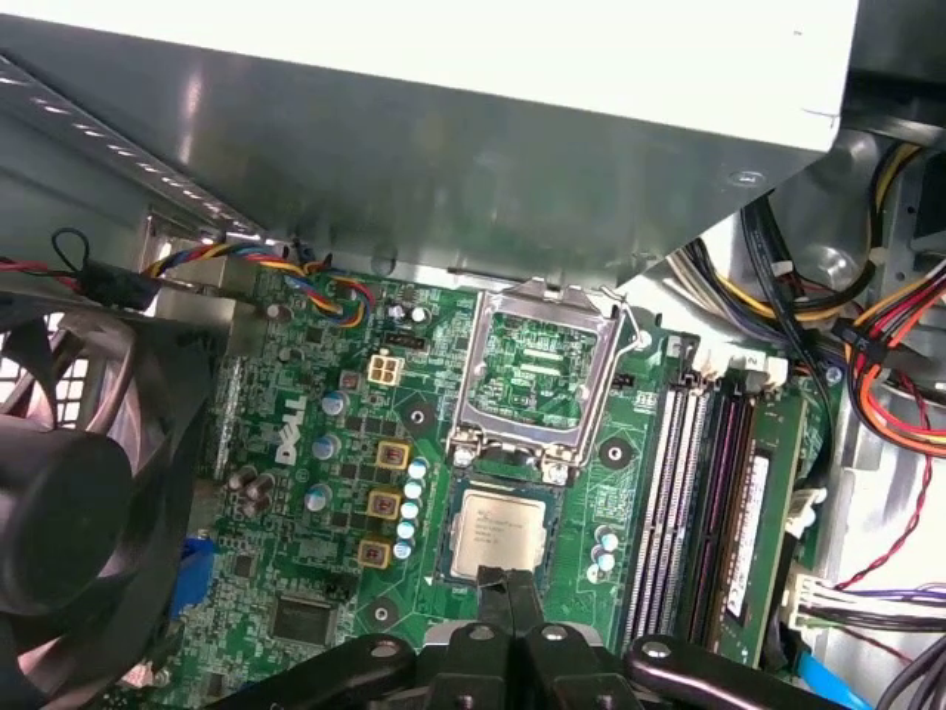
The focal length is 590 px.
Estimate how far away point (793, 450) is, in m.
0.181
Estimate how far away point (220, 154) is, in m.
0.131
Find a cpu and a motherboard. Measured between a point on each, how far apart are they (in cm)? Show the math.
Cpu: pixel (500, 536), depth ≈ 21.3 cm
Motherboard: pixel (320, 497), depth ≈ 21.2 cm
Difference in the image plane ≈ 6.7 cm
Depth difference = 21.3 - 21.2 = 0.1 cm
Straight-line distance = √(difference in the image plane² + depth difference²) = √(6.7² + 0.1²) = 6.7 cm
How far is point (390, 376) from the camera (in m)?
0.215
